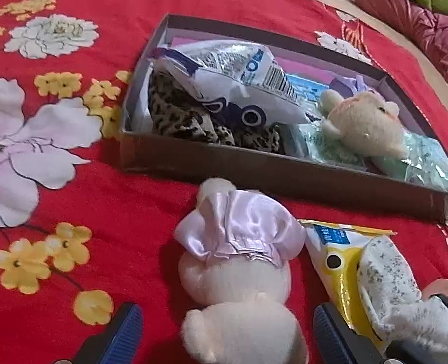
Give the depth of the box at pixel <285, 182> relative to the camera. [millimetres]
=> 183 mm.
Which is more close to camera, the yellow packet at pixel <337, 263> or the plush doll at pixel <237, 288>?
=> The plush doll.
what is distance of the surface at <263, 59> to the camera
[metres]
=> 0.176 m.
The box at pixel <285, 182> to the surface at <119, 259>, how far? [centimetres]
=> 10.7 cm.
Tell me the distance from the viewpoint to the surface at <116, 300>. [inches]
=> 4.9 in.
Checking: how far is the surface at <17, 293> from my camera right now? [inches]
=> 4.2 in.
